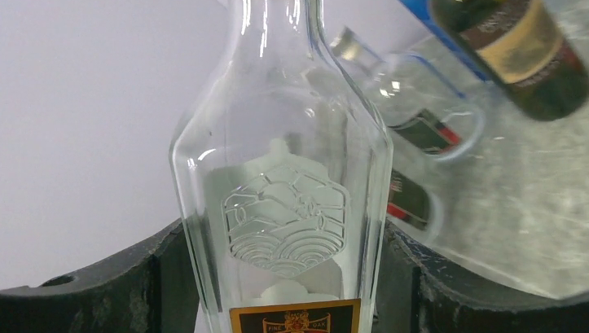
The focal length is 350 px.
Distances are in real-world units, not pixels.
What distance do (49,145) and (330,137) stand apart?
1.949ft

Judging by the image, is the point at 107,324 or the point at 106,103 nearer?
the point at 107,324

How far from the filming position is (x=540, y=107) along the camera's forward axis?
36.9 cm

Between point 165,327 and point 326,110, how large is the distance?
2.79 inches

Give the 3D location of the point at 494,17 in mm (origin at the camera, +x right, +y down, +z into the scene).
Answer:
(170, -127, 295)

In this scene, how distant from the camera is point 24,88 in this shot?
0.543 m

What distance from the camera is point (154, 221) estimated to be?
60.2 cm

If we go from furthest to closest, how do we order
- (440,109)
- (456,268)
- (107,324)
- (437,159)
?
1. (437,159)
2. (440,109)
3. (456,268)
4. (107,324)

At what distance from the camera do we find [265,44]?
97mm

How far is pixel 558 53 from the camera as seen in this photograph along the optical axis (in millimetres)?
328

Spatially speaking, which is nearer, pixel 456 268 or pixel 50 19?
pixel 456 268

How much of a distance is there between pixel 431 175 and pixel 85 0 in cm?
63.8

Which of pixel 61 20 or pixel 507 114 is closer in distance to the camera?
pixel 507 114

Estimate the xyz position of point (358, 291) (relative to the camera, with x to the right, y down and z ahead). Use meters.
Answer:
(0.021, 0.041, 0.111)

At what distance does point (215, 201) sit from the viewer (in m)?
0.096

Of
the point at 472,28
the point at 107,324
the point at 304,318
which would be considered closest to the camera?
the point at 107,324

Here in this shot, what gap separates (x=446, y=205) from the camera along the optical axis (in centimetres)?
45.2

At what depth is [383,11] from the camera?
68.6cm

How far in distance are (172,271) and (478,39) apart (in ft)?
1.075

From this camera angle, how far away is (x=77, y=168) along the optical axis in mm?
561

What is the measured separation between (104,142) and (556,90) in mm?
630

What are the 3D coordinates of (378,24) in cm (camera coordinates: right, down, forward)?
(17.1, -28.8, 71.4)

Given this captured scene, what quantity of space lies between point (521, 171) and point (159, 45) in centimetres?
63.6
